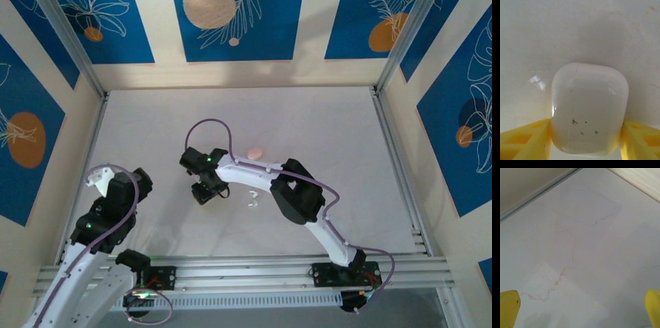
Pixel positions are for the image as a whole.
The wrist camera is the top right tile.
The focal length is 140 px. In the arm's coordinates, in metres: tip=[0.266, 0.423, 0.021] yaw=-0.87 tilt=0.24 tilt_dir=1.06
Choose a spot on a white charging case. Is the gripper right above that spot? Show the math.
White charging case: at (589, 108)
Spot straight below the gripper: (586, 125)
Gap right in the picture ~ 0.003 m
Gap up in the picture ~ 0.021 m
Picture right, in the arm's axes = (cos(yaw), sin(yaw)) = (cos(-0.87), sin(-0.87)) = (0.645, -0.764)
Picture up, in the arm's axes = (-sin(yaw), cos(yaw)) = (0.764, 0.645)
Move = gap right * picture right + gap up * picture up = 0.003 * (0.645, -0.764) + 0.021 * (0.764, 0.645) = (0.018, 0.011) m
New position = tip + move = (0.266, 0.423) + (0.018, 0.011) = (0.284, 0.434) m
Distance to move = sqrt(0.018**2 + 0.011**2) = 0.021 m
Lined up (within 0.02 m)? 0.021 >= 0.02, so no
